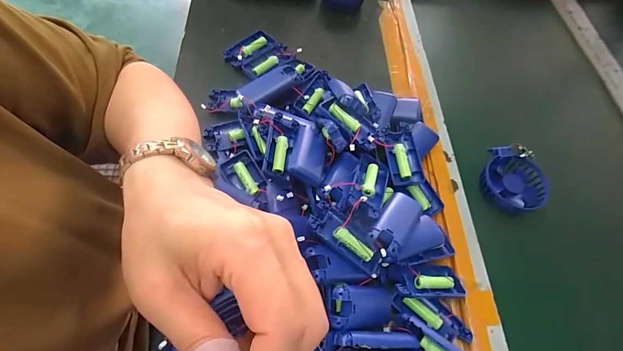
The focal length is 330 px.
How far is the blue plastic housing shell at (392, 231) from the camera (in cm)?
41.6
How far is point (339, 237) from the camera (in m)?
0.373
